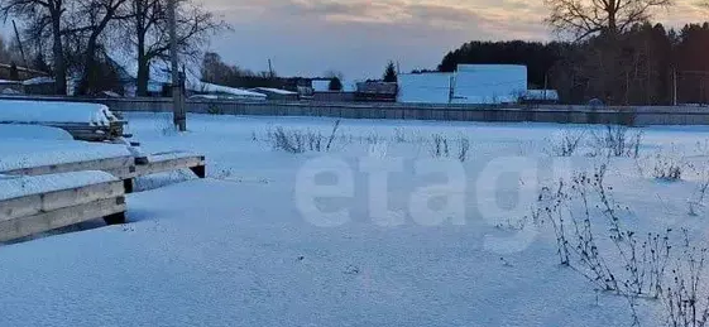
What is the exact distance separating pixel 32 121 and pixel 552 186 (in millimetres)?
9206

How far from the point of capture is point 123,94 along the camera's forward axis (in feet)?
142

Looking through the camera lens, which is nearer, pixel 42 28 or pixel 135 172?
pixel 135 172

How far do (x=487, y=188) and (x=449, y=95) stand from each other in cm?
4830

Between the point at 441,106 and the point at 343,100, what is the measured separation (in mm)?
30123

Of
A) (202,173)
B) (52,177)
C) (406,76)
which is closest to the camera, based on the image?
(52,177)

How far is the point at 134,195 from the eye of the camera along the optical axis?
8017 mm

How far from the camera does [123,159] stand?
8.41 meters

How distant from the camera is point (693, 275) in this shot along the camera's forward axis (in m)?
4.21

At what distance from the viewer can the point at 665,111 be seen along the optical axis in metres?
28.1

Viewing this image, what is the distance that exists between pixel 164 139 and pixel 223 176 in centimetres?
874

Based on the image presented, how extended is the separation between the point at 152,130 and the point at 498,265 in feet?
61.3

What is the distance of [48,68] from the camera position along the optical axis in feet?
142

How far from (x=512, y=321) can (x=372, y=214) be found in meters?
3.19

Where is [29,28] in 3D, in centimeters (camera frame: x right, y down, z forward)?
(-1739, -726, 4184)

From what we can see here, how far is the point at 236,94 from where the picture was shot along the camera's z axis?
63.5 meters

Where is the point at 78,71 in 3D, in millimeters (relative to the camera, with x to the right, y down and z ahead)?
(-14917, -5000, 41940)

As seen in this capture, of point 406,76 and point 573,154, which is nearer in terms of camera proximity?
point 573,154

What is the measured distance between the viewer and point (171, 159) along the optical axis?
29.8ft

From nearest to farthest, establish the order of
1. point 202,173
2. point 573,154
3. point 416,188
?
point 416,188 → point 202,173 → point 573,154

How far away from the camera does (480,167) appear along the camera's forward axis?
36.1 ft

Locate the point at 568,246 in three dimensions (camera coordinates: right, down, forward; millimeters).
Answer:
(1535, 599, 5062)

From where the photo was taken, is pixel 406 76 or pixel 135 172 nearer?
pixel 135 172
